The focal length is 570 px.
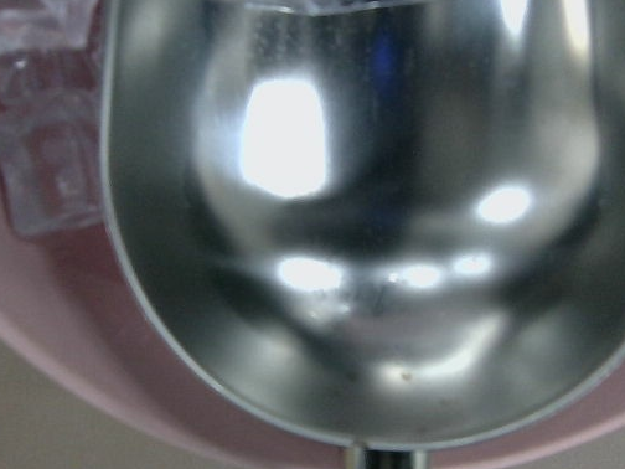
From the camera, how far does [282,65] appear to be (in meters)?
0.11

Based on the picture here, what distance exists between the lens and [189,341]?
0.10 meters

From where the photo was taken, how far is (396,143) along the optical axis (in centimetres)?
11.3

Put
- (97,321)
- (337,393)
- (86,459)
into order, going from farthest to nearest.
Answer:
(86,459)
(97,321)
(337,393)

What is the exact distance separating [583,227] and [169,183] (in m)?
0.08

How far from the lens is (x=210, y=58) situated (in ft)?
0.37

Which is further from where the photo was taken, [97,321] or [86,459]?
[86,459]

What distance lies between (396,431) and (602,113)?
0.238ft

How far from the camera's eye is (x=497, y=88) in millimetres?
113

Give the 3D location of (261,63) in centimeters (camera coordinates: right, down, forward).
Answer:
(-1.0, -3.4, 11.4)

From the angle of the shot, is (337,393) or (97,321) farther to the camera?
(97,321)

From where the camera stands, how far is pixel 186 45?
111 mm

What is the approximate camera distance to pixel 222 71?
11.3 centimetres

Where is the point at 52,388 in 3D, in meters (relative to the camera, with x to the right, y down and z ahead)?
(-0.095, 0.057, 0.211)

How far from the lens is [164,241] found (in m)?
0.11

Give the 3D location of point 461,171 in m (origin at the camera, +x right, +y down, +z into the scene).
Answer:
(0.029, -0.012, 0.113)

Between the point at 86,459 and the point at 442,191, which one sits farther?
the point at 86,459

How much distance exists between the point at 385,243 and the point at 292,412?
0.119ft

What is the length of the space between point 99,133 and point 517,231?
83mm

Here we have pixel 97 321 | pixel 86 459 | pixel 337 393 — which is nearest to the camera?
pixel 337 393

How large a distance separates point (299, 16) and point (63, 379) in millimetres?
82

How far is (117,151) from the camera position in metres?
0.11

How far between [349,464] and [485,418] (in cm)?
2.5
